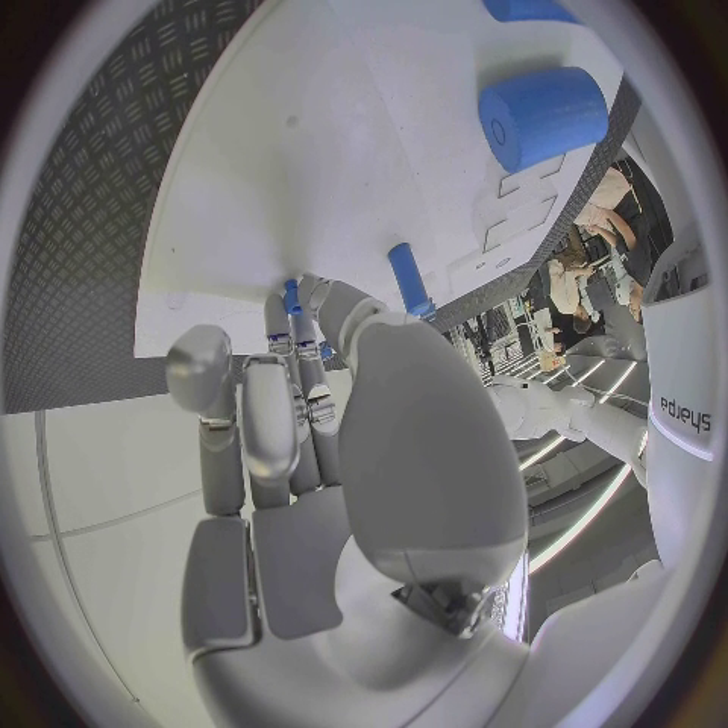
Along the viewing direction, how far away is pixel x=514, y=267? The estimated depth of pixel x=514, y=267 from the camera is 26.8 cm.
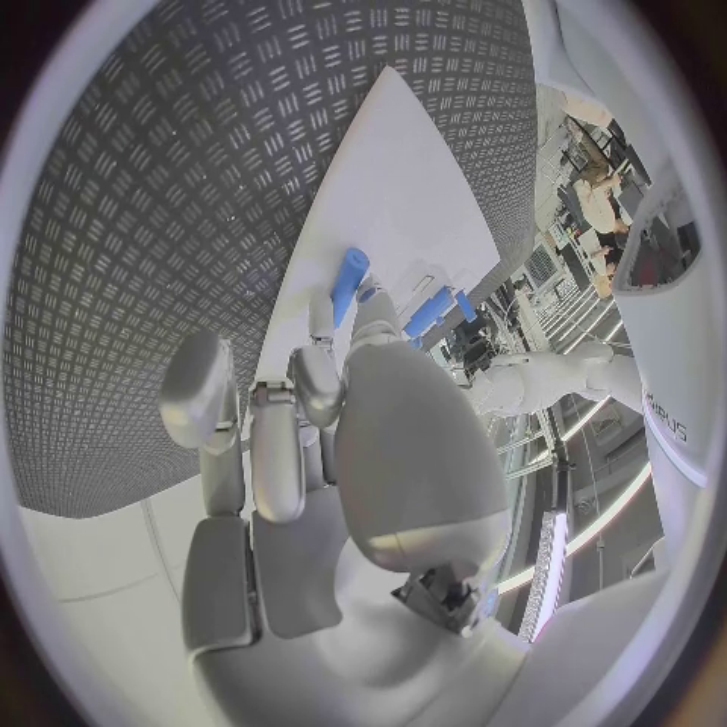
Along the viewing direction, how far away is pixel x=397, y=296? The estimated depth of pixel x=397, y=296 from the camera is 17.9 cm.
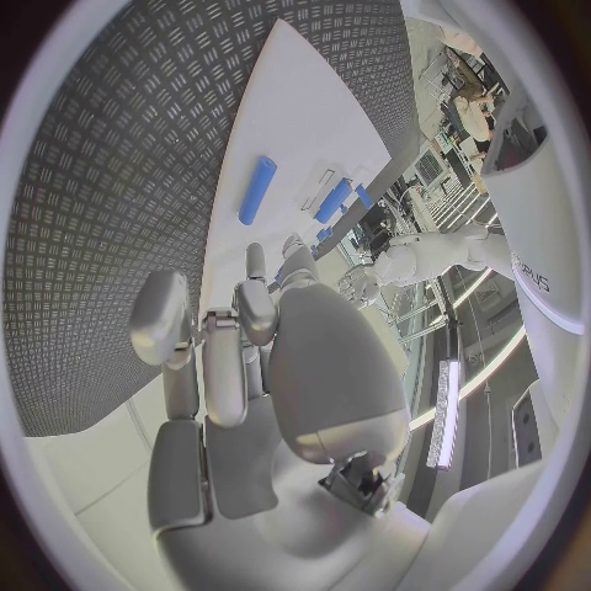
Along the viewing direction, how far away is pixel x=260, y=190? The estimated depth of pixel x=260, y=190 from the camera is 11.4 cm.
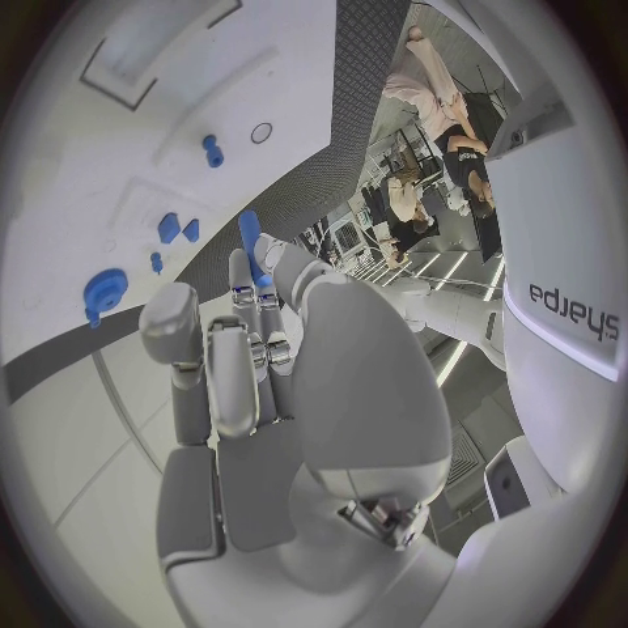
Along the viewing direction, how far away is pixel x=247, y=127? The estimated depth of pixel x=247, y=127 from the camera is 11.8 cm.
